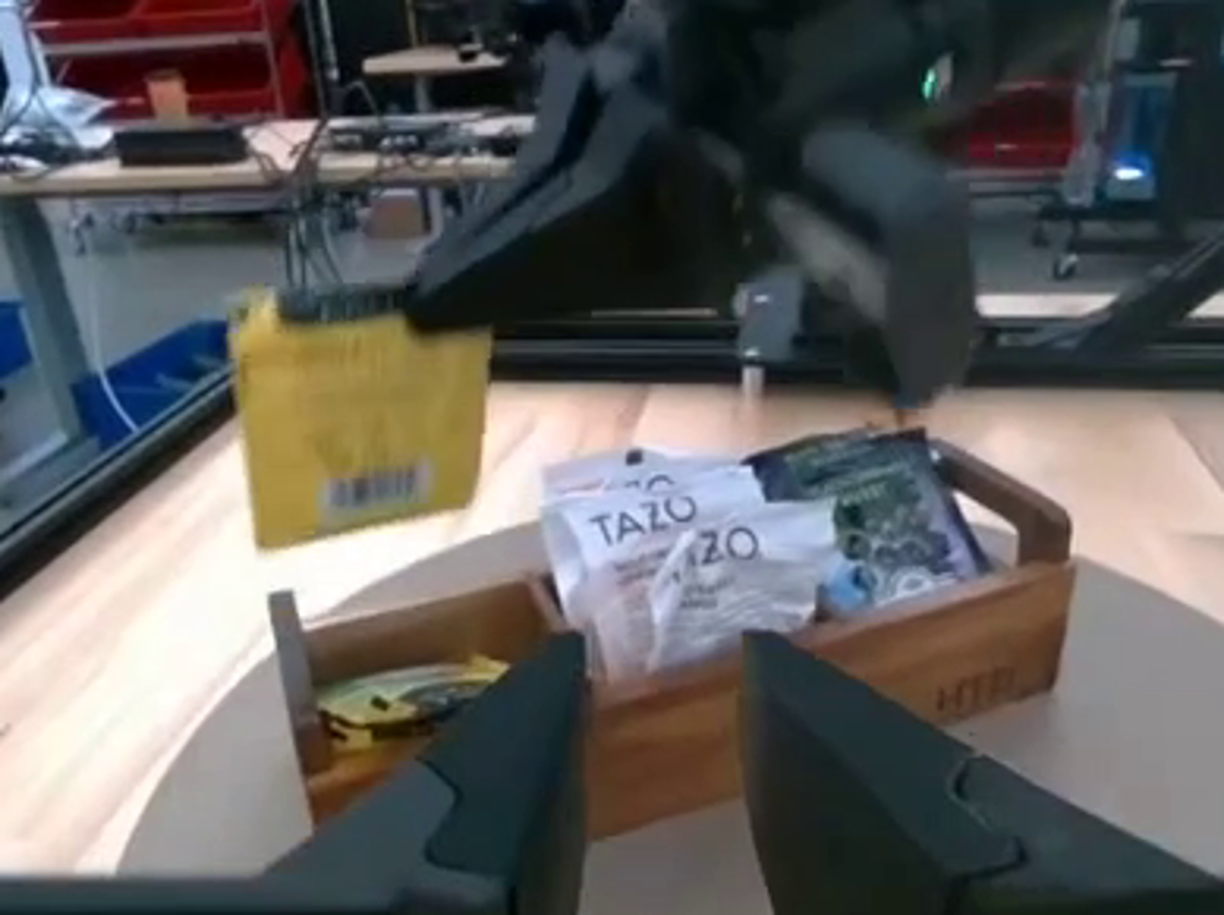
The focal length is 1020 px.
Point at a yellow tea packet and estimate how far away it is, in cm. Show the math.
Position in the image: (369, 426)
Edge pixels: (240, 421), (485, 408)
Size in the image = √((485 - 240)² + (421 - 408)²) = 245 px
Real size ≈ 6.3 cm
Distance = focal length · real size / size in the image = 1020 · 6.3 / 245 = 26.2 cm
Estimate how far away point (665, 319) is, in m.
0.663
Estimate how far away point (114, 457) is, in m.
0.535
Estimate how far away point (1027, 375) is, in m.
0.576
